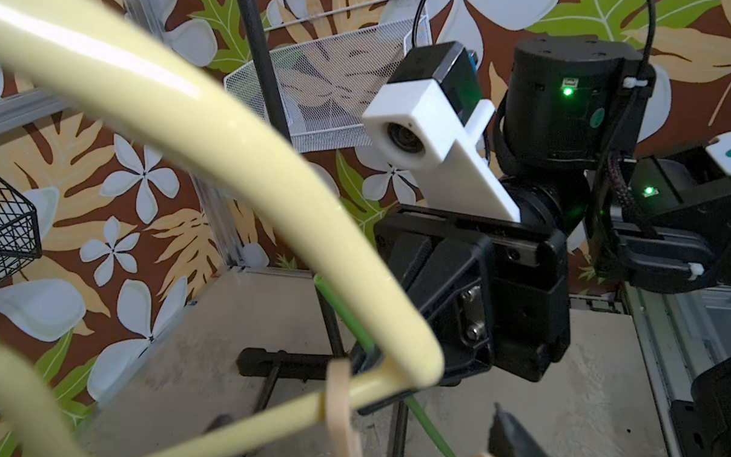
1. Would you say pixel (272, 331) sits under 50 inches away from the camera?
Yes
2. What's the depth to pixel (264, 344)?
Roughly 64.5 centimetres
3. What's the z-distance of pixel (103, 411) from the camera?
Roughly 59.4 centimetres
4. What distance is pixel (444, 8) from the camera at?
Roughly 50.4 centimetres
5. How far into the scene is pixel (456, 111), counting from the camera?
Roughly 17.2 centimetres
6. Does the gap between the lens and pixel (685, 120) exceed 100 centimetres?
No
